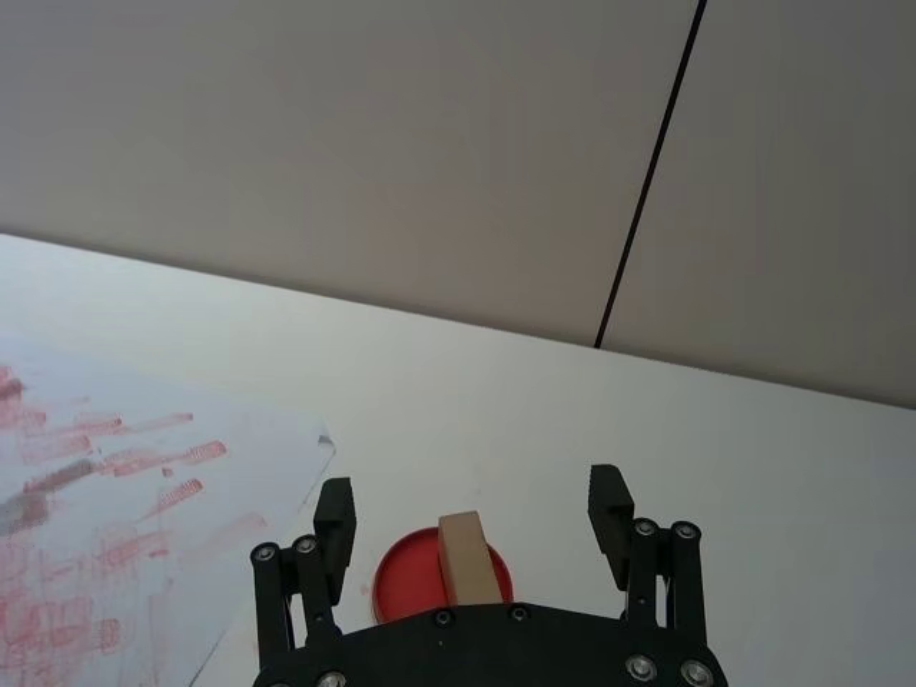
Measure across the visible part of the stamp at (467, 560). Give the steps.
Real size ≈ 2.2 cm
Opposite edges: (442, 566), (489, 555)
Size in pixels = √((489 − 442)² + (566 − 555)²) = 48 px
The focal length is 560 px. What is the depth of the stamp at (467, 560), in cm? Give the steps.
Depth = focal length × real size ÷ size in pixels = 560 × 2.2 ÷ 48 = 25.7 cm
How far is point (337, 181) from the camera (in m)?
0.42
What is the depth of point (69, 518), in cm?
27.0
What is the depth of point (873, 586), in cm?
30.4
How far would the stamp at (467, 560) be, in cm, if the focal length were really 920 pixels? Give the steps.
Depth = focal length × real size ÷ size in pixels = 920 × 2.2 ÷ 48 = 42.2 cm
